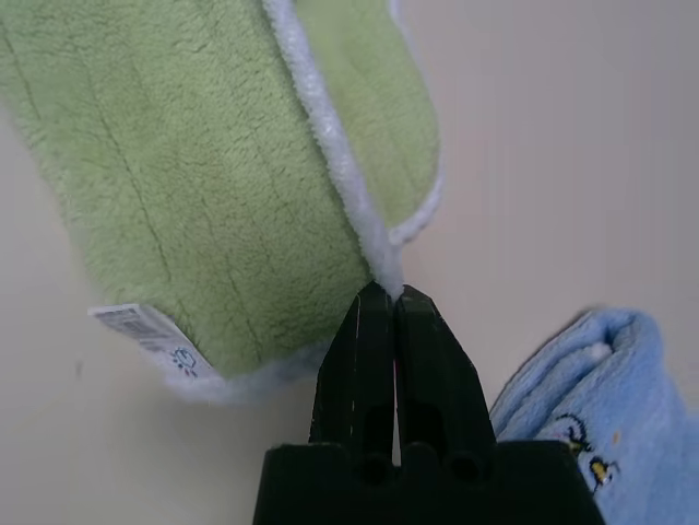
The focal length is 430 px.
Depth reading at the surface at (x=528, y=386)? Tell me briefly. It's about 19.6 centimeters away.
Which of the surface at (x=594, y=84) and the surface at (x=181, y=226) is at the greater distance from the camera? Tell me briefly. The surface at (x=594, y=84), I'd say.
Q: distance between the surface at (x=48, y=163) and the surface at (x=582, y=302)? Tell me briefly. Around 24.9 centimeters.
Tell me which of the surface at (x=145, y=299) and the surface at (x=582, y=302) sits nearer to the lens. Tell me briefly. That would be the surface at (x=145, y=299).
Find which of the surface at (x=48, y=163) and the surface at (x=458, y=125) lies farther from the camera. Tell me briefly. It would be the surface at (x=458, y=125).
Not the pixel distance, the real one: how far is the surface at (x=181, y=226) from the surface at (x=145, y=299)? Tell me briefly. It's about 2.4 centimeters.
